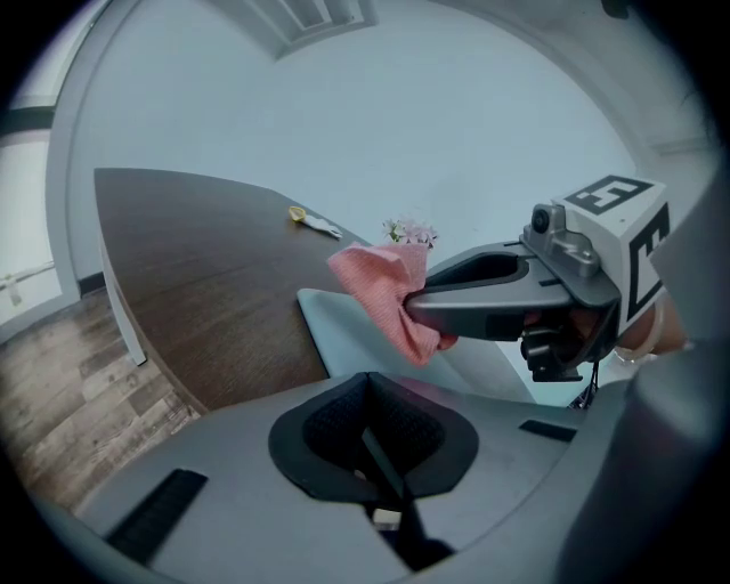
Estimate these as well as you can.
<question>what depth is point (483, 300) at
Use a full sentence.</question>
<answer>The distance from the camera to point (483, 300) is 0.091 m.</answer>
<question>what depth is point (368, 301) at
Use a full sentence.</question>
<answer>The distance from the camera to point (368, 301) is 0.120 m.</answer>
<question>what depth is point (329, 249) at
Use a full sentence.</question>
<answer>The distance from the camera to point (329, 249) is 0.394 m.</answer>
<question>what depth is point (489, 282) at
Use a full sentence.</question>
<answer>The distance from the camera to point (489, 282) is 0.097 m.</answer>
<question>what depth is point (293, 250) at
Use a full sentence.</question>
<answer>The distance from the camera to point (293, 250) is 0.286 m.</answer>
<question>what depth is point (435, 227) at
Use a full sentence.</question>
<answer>The distance from the camera to point (435, 227) is 0.751 m.</answer>
